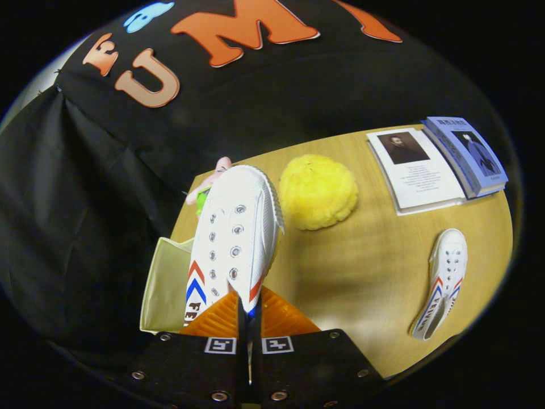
Q1. What's the distance between the point at (225, 276) and the yellow fluffy ball seen at (317, 192)?
A1. Looks like 10.3 inches.

Q2. Could you estimate how far the yellow fluffy ball seen at (317, 192) is from the camera?
A2. Its depth is about 13.4 inches.

Q3. does the camera sit more than 2 inches from the point at (225, 276)
A3. Yes

Q4. How far does the point at (307, 162) lie from the point of view of this shot?
A4. 15.2 inches or so.

Q5. What's the depth of the point at (300, 153) in this frame?
A5. I'd estimate 22.0 inches.

Q6. Quick one: depth of the point at (370, 250)?
A6. About 12.3 inches.

Q7. Let me check the distance from the point at (300, 153) to the point at (384, 319).
A7. Around 21.5 inches, point to point.

